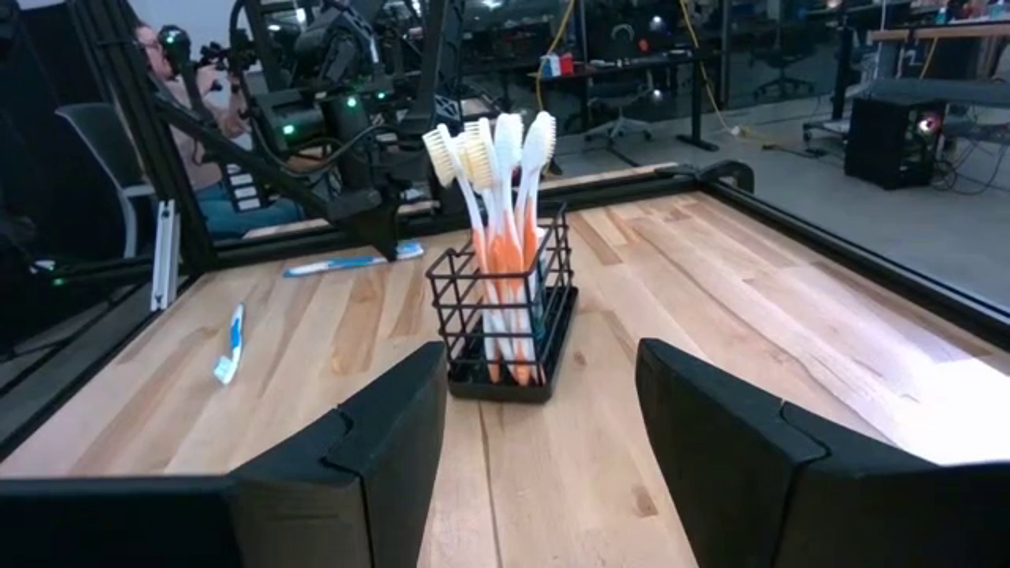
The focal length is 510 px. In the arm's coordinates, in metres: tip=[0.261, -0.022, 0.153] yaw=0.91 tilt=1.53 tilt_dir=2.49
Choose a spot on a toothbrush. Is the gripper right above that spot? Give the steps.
Toothbrush: pixel (226, 368)
Going straight down, the gripper lands: below the image
Gap right in the image ≈ -0.277 m
Gap up in the image ≈ 0.281 m
Image right, in the arm's axes = (cos(yaw), sin(yaw)) = (cos(0.91), sin(0.91)) = (0.614, 0.790)
Image up, in the arm's axes = (-sin(yaw), cos(yaw)) = (-0.790, 0.614)
Move = gap right × image right + gap up × image up = -0.277 × (0.614, 0.790) + 0.281 × (-0.790, 0.614) = (-0.392, -0.046) m
Goal = tip + move = (0.261, -0.022) + (-0.392, -0.046) = (-0.131, -0.068) m
Distance to move = √((-0.392)² + (-0.046)²) = 0.395 m
Lined up (within 0.02 m)? 0.395 ≥ 0.02, so no
